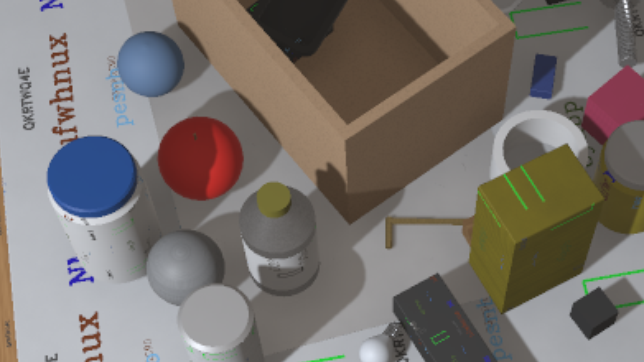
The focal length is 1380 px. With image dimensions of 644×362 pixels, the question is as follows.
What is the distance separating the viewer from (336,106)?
144.4cm

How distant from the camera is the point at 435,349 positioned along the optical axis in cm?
127.6

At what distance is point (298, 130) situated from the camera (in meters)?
1.340

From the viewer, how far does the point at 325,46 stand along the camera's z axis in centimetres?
147.9

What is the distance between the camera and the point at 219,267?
4.302ft

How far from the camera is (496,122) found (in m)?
1.428

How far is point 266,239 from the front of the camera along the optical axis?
1.256 meters

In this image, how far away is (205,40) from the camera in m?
1.442
